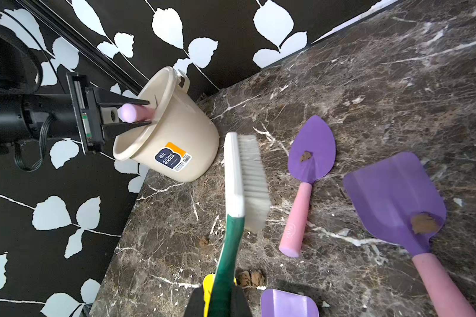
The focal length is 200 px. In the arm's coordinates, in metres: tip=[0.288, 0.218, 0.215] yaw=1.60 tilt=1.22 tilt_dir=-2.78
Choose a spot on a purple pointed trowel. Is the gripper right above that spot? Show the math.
Purple pointed trowel: pixel (311, 146)
Where the gripper would land: (216, 294)
Offset right in the image: about 0.035 m
Offset up in the image: about 0.213 m
Image right, in the arm's axes = (cos(yaw), sin(yaw)) = (cos(1.60), sin(1.60)) = (-0.029, 1.000)
Image up, in the arm's axes = (-sin(yaw), cos(yaw)) = (-1.000, -0.029)
Move = offset right * image right + offset up * image up = 0.035 * (-0.029, 1.000) + 0.213 * (-1.000, -0.029) = (-0.214, 0.029) m
Target = tip + move = (0.288, 0.218) + (-0.214, 0.029) = (0.074, 0.247) m
Distance to move = sqrt((-0.214)^2 + 0.029^2) = 0.216 m
Lined up (within 0.02 m)? 0.216 >= 0.02, so no
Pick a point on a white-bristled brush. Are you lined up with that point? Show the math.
White-bristled brush: pixel (245, 175)
Where the gripper would land: (216, 294)
Offset right in the image: about 0.013 m
Offset up in the image: about 0.071 m
Image right, in the arm's axes = (cos(yaw), sin(yaw)) = (cos(1.60), sin(1.60)) = (-0.029, 1.000)
Image up, in the arm's axes = (-sin(yaw), cos(yaw)) = (-1.000, -0.029)
Move = offset right * image right + offset up * image up = 0.013 * (-0.029, 1.000) + 0.071 * (-1.000, -0.029) = (-0.071, 0.011) m
Target = tip + move = (0.288, 0.218) + (-0.071, 0.011) = (0.217, 0.229) m
Distance to move = sqrt((-0.071)^2 + 0.011^2) = 0.072 m
Lined up (within 0.02 m)? 0.072 >= 0.02, so no
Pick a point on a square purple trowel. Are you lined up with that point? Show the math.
Square purple trowel: pixel (395, 195)
Where the gripper would land: (216, 294)
Offset right in the image: about 0.095 m
Offset up in the image: about 0.105 m
Image right, in the arm's axes = (cos(yaw), sin(yaw)) = (cos(1.60), sin(1.60)) = (-0.029, 1.000)
Image up, in the arm's axes = (-sin(yaw), cos(yaw)) = (-1.000, -0.029)
Move = offset right * image right + offset up * image up = 0.095 * (-0.029, 1.000) + 0.105 * (-1.000, -0.029) = (-0.108, 0.092) m
Target = tip + move = (0.288, 0.218) + (-0.108, 0.092) = (0.180, 0.310) m
Distance to move = sqrt((-0.108)^2 + 0.092^2) = 0.142 m
Lined up (within 0.02 m)? 0.142 >= 0.02, so no
